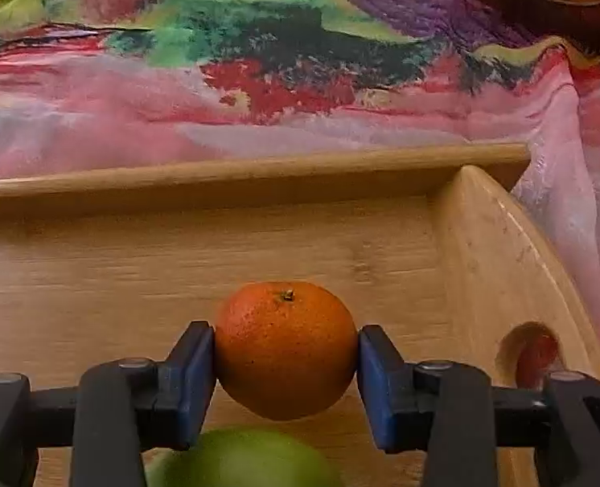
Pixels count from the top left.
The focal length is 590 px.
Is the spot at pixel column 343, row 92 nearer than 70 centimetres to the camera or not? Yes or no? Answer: Yes.
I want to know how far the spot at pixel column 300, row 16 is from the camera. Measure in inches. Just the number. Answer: 13.2
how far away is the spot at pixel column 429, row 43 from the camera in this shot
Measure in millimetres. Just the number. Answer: 311
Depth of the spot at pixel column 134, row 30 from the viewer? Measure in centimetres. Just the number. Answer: 34.6
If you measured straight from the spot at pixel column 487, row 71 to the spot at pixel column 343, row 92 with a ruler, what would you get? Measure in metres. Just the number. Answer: 0.077
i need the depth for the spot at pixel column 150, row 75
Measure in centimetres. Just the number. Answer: 31.4
